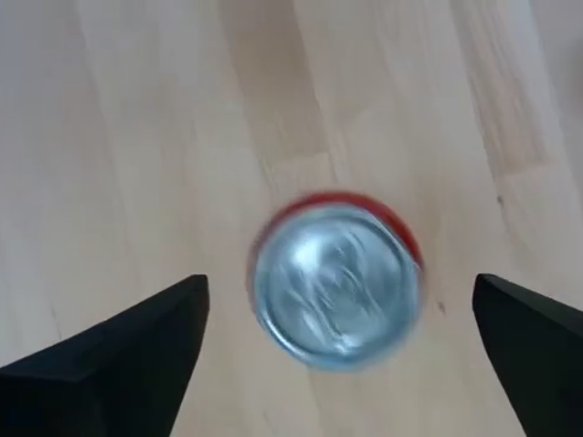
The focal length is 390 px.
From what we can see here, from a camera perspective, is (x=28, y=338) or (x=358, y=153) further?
(x=28, y=338)

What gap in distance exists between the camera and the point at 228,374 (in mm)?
252

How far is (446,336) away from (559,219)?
9.9 cm

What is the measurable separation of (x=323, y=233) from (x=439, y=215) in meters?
0.072

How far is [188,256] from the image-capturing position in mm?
255

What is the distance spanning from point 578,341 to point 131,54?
0.278 meters

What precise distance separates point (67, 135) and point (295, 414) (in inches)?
9.29

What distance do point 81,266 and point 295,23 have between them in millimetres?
210

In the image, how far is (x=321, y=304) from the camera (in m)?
0.239

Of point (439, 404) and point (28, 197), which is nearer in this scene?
point (439, 404)

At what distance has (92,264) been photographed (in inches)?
10.27

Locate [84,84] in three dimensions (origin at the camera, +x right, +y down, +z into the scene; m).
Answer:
(-0.137, -0.089, 0.262)

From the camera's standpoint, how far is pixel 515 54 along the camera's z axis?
0.236m

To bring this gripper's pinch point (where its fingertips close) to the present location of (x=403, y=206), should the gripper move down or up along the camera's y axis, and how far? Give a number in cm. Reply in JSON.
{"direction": "up", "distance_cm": 2.7}

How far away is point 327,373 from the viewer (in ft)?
0.807

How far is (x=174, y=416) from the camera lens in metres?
0.087

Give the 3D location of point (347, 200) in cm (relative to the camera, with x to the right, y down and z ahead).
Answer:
(3.5, -1.1, 24.4)

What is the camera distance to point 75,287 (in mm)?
262

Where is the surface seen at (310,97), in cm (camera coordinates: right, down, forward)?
(1.2, -7.6, 24.8)

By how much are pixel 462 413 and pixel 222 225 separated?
0.190m

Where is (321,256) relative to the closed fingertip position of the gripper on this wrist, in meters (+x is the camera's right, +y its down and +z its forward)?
(0.006, 0.003, 0.129)

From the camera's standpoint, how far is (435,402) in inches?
9.45

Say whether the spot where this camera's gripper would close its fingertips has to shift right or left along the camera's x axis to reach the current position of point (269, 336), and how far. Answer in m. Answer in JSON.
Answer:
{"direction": "left", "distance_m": 0.026}

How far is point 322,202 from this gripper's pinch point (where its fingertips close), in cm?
14.0

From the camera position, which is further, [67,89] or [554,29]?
[67,89]
